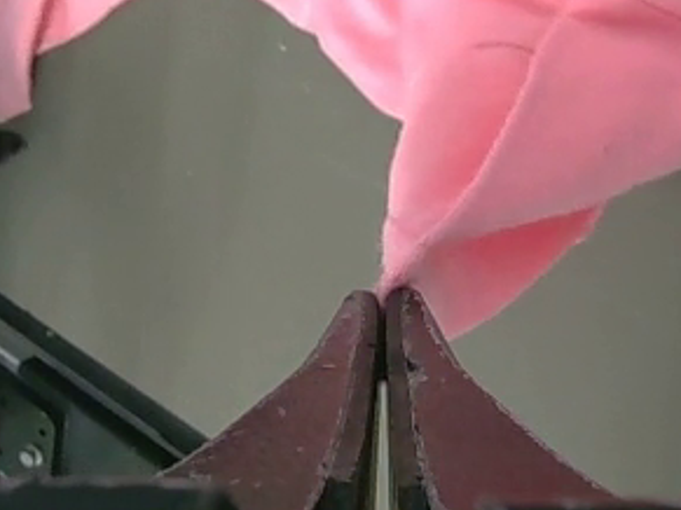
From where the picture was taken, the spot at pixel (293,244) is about 44.0 cm away.
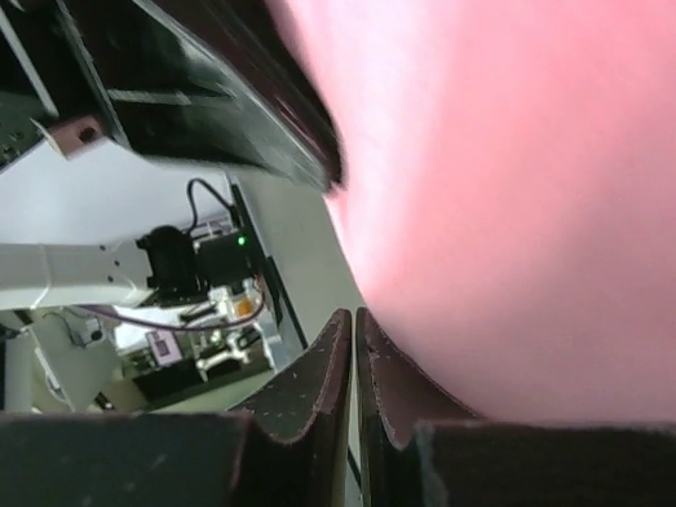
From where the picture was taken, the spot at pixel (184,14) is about 13.2 cm away.
